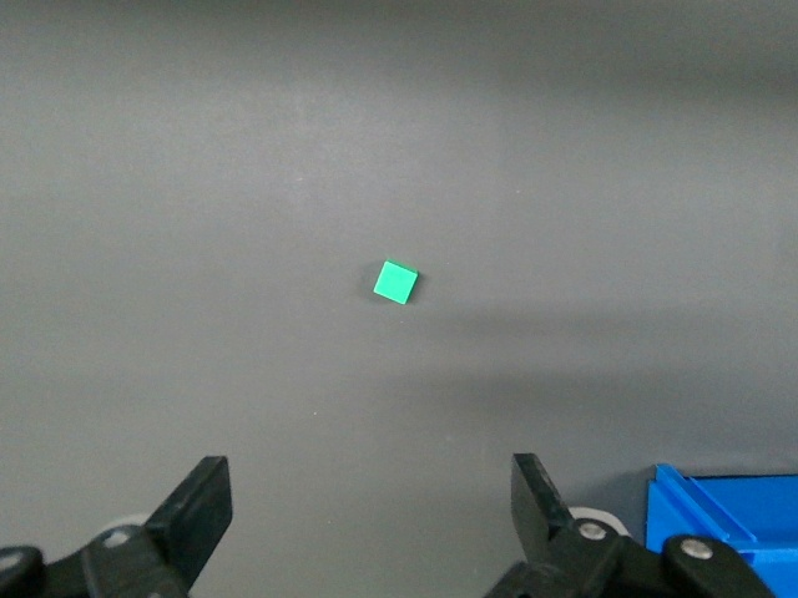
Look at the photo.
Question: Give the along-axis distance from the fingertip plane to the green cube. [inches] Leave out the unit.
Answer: 14.1

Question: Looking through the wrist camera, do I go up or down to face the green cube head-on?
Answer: up

